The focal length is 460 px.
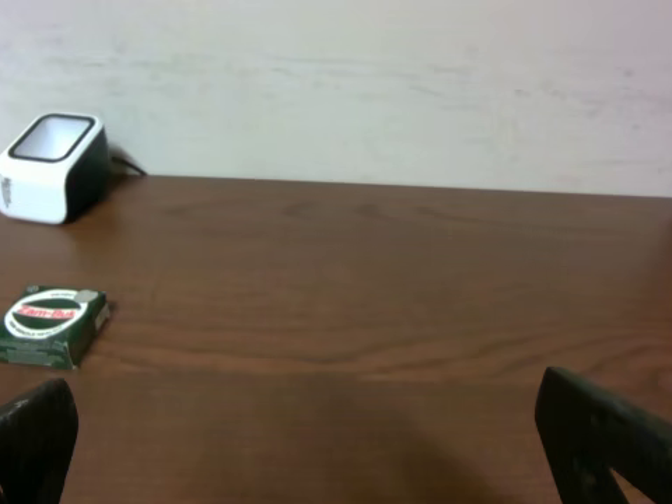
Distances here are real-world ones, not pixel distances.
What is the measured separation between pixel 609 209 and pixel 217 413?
57.1 cm

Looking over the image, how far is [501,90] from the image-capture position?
0.579 meters

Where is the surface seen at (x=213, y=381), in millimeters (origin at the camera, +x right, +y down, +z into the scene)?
(-85, 90, 309)

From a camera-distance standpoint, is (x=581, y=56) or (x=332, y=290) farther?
(x=581, y=56)

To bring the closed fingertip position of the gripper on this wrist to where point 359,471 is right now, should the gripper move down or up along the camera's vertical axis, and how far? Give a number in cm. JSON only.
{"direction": "down", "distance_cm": 9.3}

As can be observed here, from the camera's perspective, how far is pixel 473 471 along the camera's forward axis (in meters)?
0.273

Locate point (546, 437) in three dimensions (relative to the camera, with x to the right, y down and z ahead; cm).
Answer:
(4.3, 3.8, 9.7)

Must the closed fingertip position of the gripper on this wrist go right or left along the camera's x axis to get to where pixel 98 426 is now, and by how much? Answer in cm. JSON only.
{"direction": "left", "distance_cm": 13.8}

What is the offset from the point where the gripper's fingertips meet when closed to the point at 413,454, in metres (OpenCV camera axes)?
(0.055, 0.087, 0.184)

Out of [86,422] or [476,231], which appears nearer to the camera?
[86,422]

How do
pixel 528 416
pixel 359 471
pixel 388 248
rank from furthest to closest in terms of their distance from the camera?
pixel 388 248, pixel 528 416, pixel 359 471

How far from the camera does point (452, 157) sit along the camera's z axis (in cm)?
61.7

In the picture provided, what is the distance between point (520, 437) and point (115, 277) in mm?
343

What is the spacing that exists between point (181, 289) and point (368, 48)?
1.169 feet

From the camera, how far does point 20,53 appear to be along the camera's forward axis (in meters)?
0.504

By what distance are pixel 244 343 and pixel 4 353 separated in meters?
0.166

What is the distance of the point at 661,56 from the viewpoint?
0.576 m

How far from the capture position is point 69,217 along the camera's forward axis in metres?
0.464

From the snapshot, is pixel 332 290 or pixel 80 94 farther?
pixel 80 94

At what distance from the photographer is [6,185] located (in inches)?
17.42

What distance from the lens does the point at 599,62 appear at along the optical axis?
57.2cm

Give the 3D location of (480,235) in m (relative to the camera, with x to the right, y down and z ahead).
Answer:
(0.161, -0.018, 0.527)

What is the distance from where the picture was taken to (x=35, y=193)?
444 mm

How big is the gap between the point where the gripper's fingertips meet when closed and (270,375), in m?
0.233

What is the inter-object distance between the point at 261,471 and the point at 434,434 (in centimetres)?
11.1

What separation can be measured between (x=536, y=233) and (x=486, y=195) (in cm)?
10.2

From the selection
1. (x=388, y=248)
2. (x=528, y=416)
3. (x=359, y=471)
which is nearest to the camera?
(x=359, y=471)
